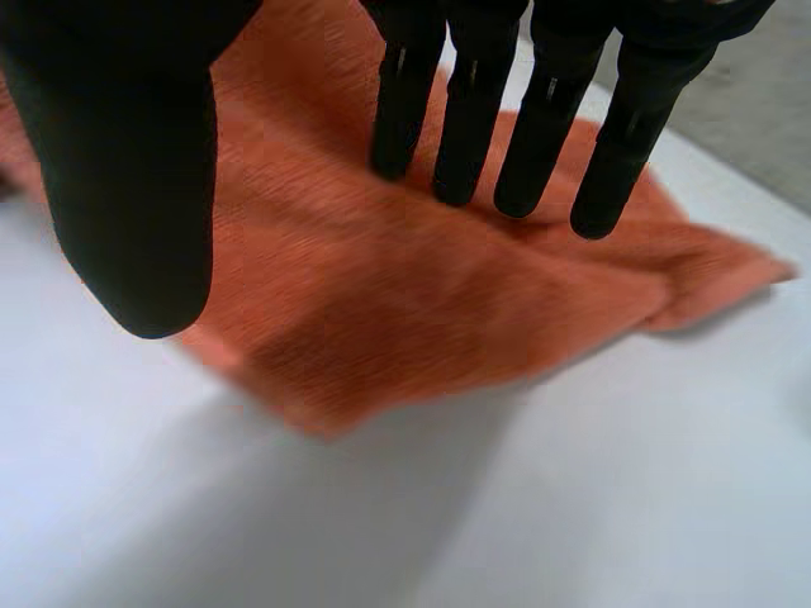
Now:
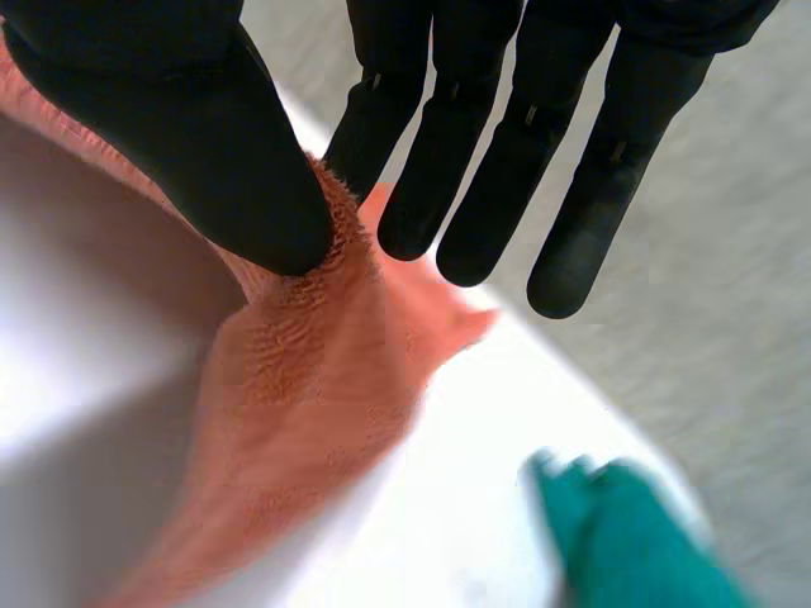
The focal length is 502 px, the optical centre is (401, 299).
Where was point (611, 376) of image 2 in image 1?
out of view
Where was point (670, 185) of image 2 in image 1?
out of view
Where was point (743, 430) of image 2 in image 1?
out of view
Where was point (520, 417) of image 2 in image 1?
out of view
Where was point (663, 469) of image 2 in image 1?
out of view
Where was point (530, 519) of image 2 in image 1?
out of view
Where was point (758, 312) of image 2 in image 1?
out of view
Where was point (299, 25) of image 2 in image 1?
out of view
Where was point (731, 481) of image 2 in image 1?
out of view
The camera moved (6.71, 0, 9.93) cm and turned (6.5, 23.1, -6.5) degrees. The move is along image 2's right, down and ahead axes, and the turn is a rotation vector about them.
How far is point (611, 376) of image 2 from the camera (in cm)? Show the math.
Same point in image 1: out of view, so can't triangulate
Depth ≈ 56.1 cm
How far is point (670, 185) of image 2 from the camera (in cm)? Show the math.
Same point in image 1: out of view, so can't triangulate
Depth ≈ 49.3 cm
